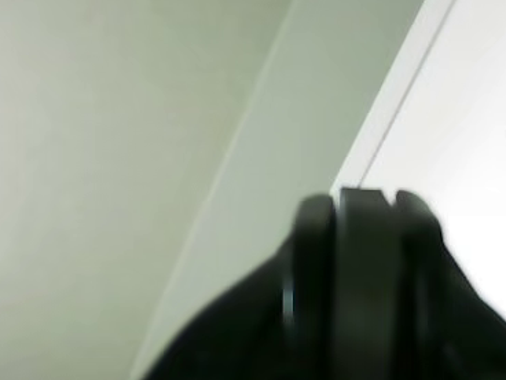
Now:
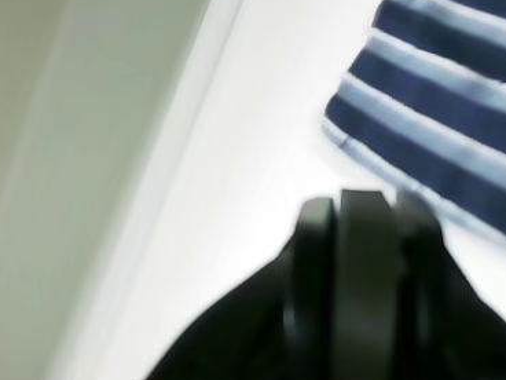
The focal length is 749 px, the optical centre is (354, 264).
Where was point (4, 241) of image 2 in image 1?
[213, 219]
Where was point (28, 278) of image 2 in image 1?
[228, 255]
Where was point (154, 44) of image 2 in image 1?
[363, 50]
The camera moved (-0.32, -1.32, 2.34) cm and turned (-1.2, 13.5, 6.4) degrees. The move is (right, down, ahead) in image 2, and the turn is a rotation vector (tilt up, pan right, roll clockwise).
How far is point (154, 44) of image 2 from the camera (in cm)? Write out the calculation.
In image 1: (363, 50)
Lens distortion: small
Without the rotation = (363, 50) rotated by (1.2, -13.5, -6.4) degrees = (157, 37)
Shift in y = 37 - 44 = -7 px, too small to triangulate
Depth ~ 59.8 cm
